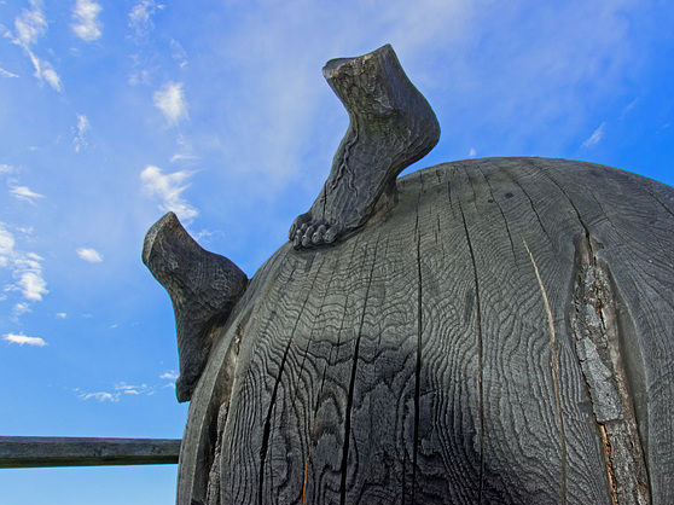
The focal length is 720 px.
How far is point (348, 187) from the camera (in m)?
1.002
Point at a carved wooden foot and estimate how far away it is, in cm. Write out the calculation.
Location: (367, 144)
Edges: (329, 243), (399, 62)
Size in pixels = sqrt((399 - 329)^2 + (243 - 62)^2) = 194 px
True size ≈ 27.0 cm
Distance from the camera = focal length * true size / size in pixels = 720 * 27.0 / 194 = 100.2 cm
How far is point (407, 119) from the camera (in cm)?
99.9
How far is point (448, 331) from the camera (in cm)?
78.1
